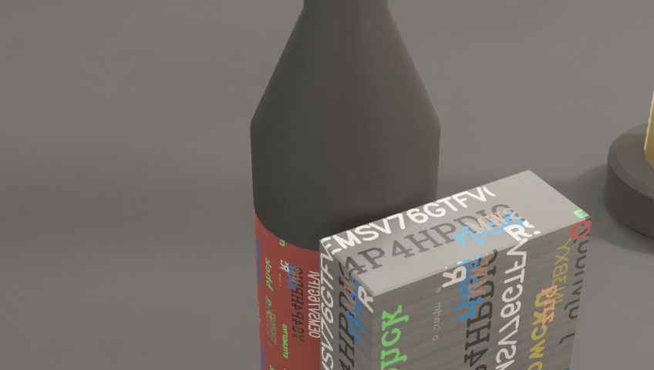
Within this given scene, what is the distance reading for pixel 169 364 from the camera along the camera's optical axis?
63.1 centimetres

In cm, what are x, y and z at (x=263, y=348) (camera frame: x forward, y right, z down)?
(52.1, -2.8, 7.2)

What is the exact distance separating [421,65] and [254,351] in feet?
1.146

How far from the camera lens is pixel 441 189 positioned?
0.771 m

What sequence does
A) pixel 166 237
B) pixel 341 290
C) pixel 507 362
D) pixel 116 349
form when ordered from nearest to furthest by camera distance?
1. pixel 341 290
2. pixel 507 362
3. pixel 116 349
4. pixel 166 237

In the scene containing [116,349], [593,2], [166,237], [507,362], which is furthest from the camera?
[593,2]

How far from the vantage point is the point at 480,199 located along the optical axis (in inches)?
18.07

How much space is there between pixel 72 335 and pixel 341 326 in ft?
0.838

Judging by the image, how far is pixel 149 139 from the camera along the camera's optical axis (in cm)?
82.4

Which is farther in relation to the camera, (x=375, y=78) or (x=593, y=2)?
(x=593, y=2)

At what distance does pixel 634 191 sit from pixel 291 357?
0.989 ft

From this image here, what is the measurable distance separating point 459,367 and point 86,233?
34.4 cm

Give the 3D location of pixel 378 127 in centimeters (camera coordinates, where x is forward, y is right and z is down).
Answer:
(44.0, 1.9, -2.1)

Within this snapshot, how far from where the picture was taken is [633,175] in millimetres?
719

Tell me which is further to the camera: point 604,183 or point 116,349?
point 604,183

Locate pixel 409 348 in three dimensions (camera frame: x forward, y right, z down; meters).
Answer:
(0.434, 0.030, 0.060)

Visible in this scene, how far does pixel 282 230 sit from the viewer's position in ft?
1.531

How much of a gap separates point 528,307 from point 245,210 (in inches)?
12.68

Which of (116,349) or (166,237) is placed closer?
(116,349)

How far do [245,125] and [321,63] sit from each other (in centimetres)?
40.8

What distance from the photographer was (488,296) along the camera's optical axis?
44.2 centimetres

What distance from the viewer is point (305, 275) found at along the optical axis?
471 mm

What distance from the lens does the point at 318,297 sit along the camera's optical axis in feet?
1.558
